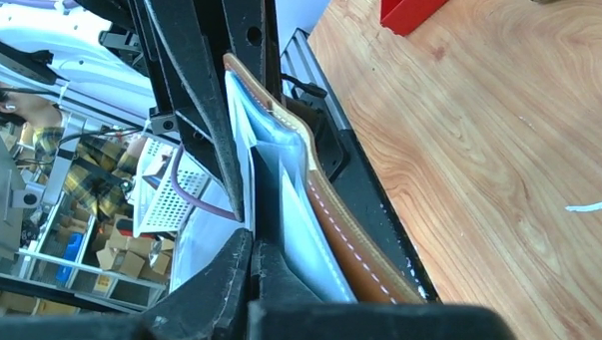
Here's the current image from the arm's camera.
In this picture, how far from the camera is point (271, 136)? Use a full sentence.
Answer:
From the viewpoint of this photo, point (271, 136) is 0.133 m away.
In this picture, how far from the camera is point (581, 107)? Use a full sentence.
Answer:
From the viewpoint of this photo, point (581, 107) is 0.262 m away.
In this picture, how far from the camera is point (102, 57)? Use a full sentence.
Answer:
From the viewpoint of this photo, point (102, 57) is 0.433 m away.
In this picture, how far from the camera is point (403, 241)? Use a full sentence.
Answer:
From the viewpoint of this photo, point (403, 241) is 0.349 m away.
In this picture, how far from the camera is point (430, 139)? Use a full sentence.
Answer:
From the viewpoint of this photo, point (430, 139) is 0.367 m away.
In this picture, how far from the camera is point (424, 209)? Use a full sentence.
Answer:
From the viewpoint of this photo, point (424, 209) is 0.342 m away.
